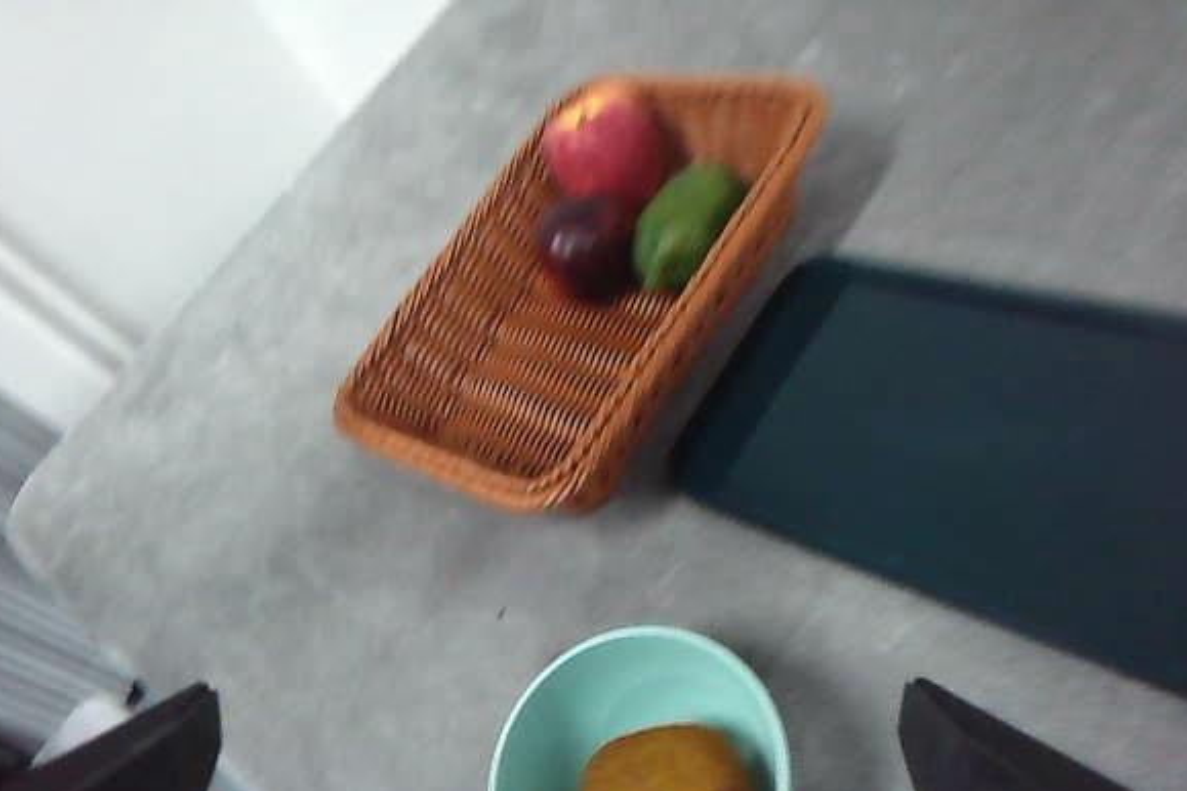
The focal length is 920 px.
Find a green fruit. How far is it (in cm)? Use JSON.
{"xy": [681, 224], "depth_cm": 48.9}
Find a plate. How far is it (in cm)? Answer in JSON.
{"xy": [970, 466], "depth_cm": 40.7}
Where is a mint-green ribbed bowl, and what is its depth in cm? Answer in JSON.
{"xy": [542, 789], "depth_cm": 38.6}
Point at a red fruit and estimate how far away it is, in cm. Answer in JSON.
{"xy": [607, 142], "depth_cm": 53.1}
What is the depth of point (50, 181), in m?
1.279
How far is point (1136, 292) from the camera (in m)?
0.420
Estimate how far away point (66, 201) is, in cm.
130.5
